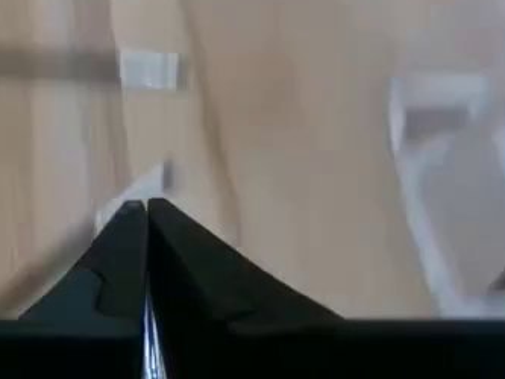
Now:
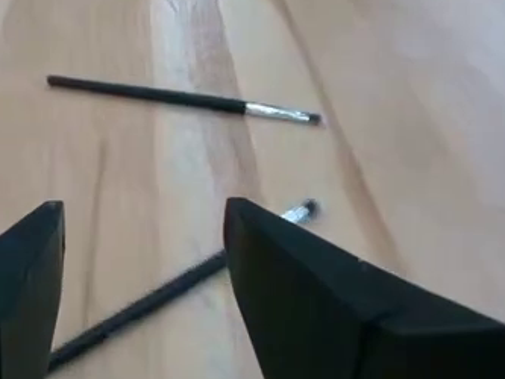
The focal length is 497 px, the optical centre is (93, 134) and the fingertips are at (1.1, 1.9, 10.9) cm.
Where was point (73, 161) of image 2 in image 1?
out of view
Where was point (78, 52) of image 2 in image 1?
out of view
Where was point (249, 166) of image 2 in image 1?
[118, 133]
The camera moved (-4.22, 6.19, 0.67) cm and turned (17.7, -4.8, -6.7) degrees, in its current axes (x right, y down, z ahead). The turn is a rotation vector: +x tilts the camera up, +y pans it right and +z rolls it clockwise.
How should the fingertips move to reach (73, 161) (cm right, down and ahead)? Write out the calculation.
Match in image 1: out of view, so can't triangulate
Depth by eye ≈ 22.5 cm
Right of the camera = (x − centre x) × depth ÷ focal length = (73 − 93) × 22.5 ÷ 497 = -0.9 cm
Down from the camera = (y − centre y) × depth ÷ focal length = (161 − 134) × 22.5 ÷ 497 = 1.2 cm
Offset = (right, down, depth) − fingertips = (-0.9, 1.2, 22.5) − (1.1, 1.9, 10.9) = (-2.0, -0.7, 11.6) cm
Is that point where the fingertips would close? no
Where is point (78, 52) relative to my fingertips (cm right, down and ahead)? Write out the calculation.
Match in image 1: out of view, so can't triangulate
Depth by eye ≈ 28.8 cm
Right of the camera = (x − centre x) × depth ÷ focal length = (78 − 93) × 28.8 ÷ 497 = -0.9 cm
Down from the camera = (y − centre y) × depth ÷ focal length = (52 − 134) × 28.8 ÷ 497 = -4.8 cm
Offset = (right, down, depth) − fingertips = (-0.9, -4.8, 28.8) − (1.1, 1.9, 10.9) = (-2.0, -6.7, 17.9) cm
Is that point where the fingertips would close? no
